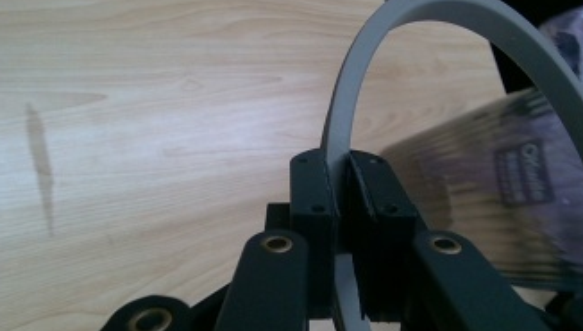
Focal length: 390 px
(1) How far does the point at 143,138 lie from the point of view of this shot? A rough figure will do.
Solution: About 32 centimeters from the camera.
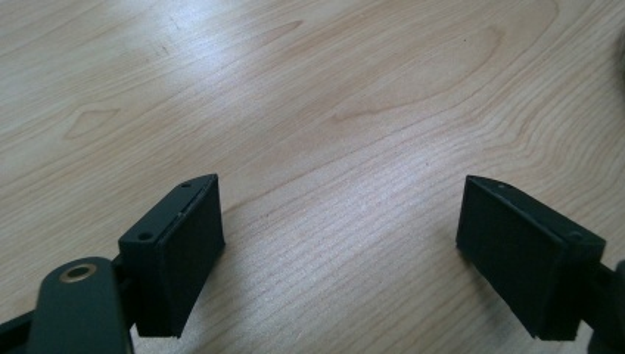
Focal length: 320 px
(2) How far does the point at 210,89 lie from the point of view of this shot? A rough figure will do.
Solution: About 13 centimeters from the camera.
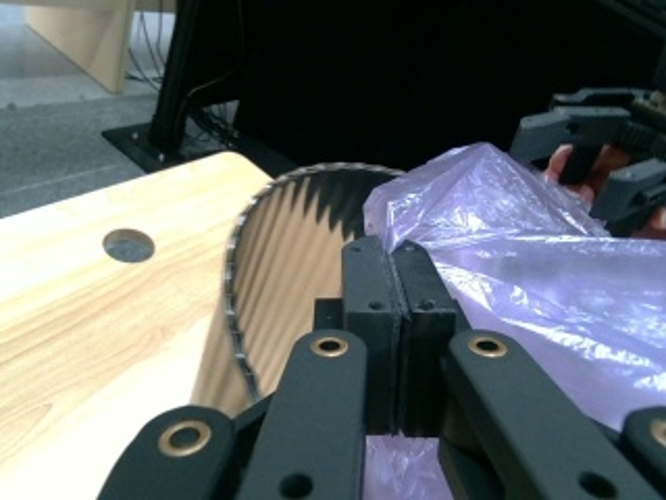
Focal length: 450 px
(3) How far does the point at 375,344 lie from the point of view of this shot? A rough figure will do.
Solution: About 8 centimeters from the camera.
